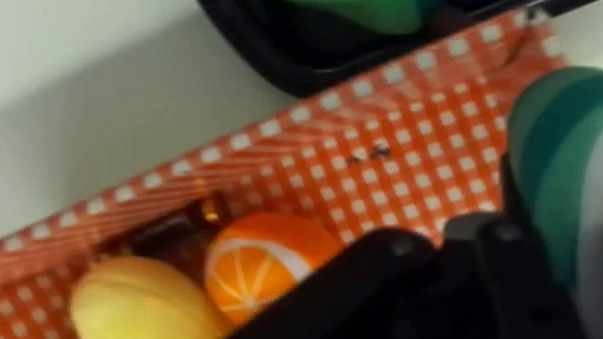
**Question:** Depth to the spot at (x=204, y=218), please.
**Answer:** 341mm

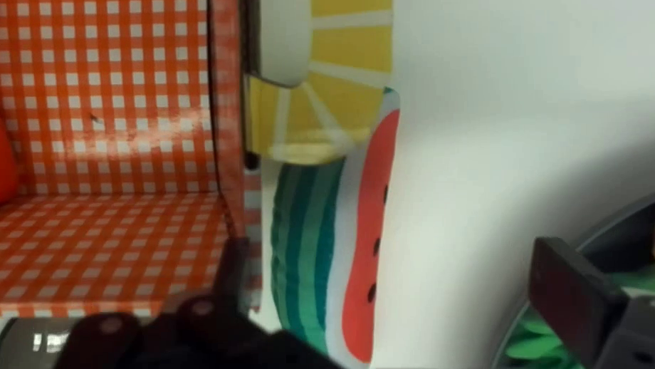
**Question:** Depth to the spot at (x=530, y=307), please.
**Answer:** 245mm

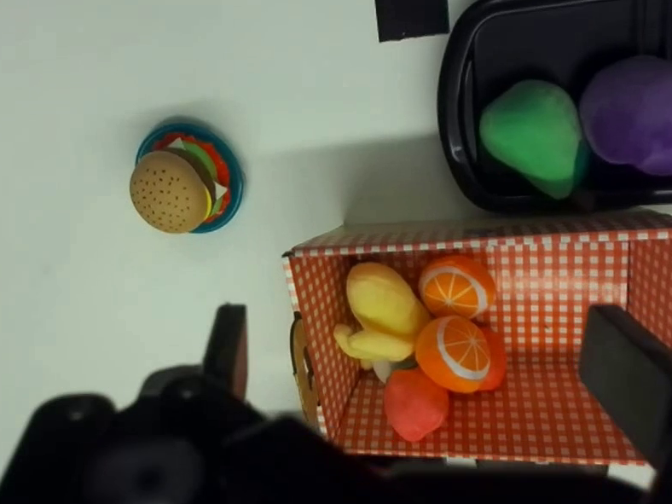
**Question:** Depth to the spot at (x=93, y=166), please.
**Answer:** 556mm

